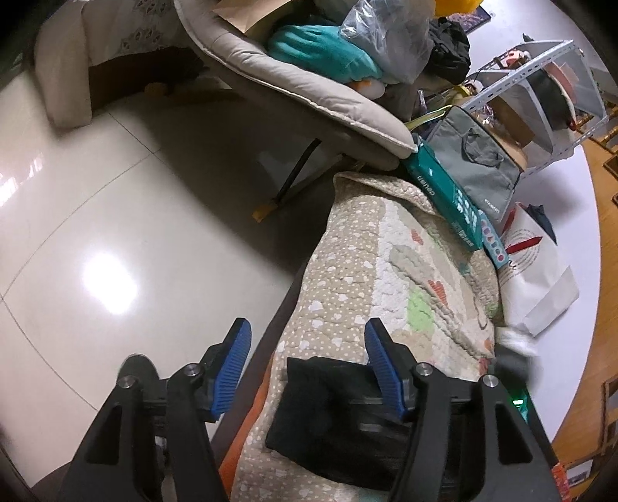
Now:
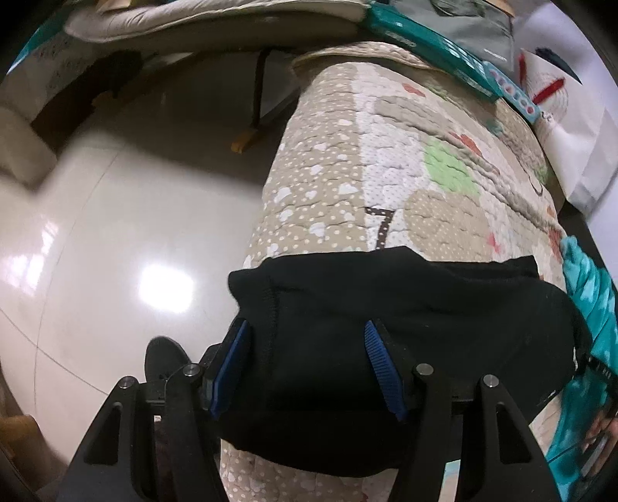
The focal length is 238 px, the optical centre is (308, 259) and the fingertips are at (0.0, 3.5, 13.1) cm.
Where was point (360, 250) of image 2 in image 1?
[359, 362]
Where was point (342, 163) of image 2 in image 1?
[360, 299]
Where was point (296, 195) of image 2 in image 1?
[326, 312]
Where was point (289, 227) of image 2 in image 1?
[319, 333]
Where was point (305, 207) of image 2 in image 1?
[332, 324]
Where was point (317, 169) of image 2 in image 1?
[343, 298]
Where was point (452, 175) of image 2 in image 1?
[420, 318]
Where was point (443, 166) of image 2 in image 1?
[416, 310]
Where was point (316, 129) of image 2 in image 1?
[348, 262]
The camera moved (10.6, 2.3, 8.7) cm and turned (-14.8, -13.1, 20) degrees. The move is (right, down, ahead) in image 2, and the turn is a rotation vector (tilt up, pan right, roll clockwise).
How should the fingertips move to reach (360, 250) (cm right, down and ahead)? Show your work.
Same point in image 1: (359, 362)
Lens distortion: too large to triangulate
Depth ≈ 16.2 cm
Right of the camera = (x - centre x) × depth / focal length = (360 - 308) × 16.2 / 238 = 3.5 cm
Down from the camera = (y - centre y) × depth / focal length = (250 - 259) × 16.2 / 238 = -0.6 cm
Offset = (right, down, depth) - fingertips = (3.5, -0.6, 16.2) - (0.0, 3.5, 13.1) = (3.5, -4.1, 3.1) cm
Is that point where the fingertips would close? no
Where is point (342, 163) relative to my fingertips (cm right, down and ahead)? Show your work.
Same point in image 1: (360, 299)
Lens distortion: small
With the camera's turn undone = (360, 299) rotated by (14.8, 13.1, -20) degrees = (421, 207)
Parallax in x = 421 - 342 = 79 px
Pixels from centre = 421 - 308 = 113 px
Depth = (focal length × move right - pixels from centre × move ahead) / parallax = (238 × 10.6 - 113 × 8.7) / 79 = (2522.8 - 983.1) / 79 = 1539.7 / 79 = 19.5 cm
Right of the camera ≈ 3.0 cm
Down from the camera ≈ -8.5 cm
Offset = (right, down, depth) - fingertips = (3.0, -8.5, 19.5) - (0.0, 3.5, 13.1) = (3.0, -12.0, 6.4) cm
Is that point where the fingertips would close? no
